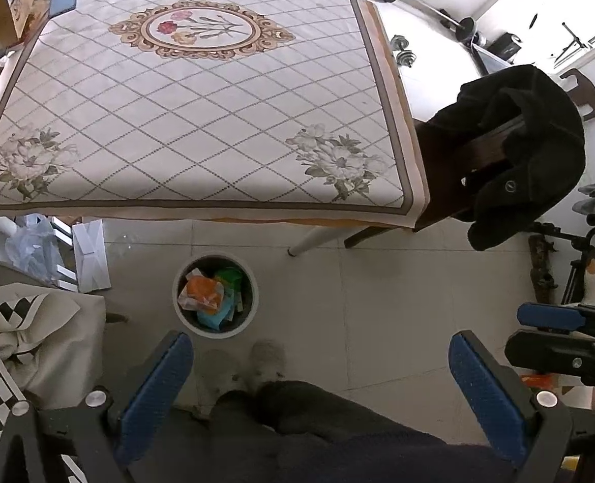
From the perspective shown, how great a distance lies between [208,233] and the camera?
115.0 cm

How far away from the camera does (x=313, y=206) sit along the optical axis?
51.2 centimetres

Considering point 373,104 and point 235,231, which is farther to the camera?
point 235,231

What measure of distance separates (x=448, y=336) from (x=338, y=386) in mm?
622

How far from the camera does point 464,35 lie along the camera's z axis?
2.214m

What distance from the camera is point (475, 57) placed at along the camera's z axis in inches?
88.76

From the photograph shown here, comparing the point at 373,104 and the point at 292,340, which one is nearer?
the point at 373,104

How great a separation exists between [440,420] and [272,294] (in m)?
1.026

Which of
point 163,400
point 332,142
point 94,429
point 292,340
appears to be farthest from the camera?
point 292,340

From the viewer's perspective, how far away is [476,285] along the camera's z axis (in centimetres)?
150.2

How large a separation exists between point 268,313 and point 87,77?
0.959 meters

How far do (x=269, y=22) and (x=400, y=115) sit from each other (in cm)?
35.6

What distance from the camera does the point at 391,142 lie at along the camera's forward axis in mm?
574

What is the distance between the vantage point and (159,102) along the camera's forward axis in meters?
0.444

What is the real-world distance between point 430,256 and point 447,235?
0.186 m

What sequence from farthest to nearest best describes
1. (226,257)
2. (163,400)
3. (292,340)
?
1. (292,340)
2. (226,257)
3. (163,400)

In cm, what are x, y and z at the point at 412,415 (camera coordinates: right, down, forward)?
(50.3, 78.7, 119.0)

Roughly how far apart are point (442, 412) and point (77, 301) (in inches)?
60.23

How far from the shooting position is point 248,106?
1.617ft

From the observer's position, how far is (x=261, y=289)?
1.161 metres

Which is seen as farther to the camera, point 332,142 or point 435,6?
point 435,6

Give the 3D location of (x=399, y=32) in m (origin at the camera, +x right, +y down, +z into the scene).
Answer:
(0.766, -1.643, 1.961)

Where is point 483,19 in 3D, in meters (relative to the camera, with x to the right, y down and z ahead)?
(1.821, -2.258, 2.137)
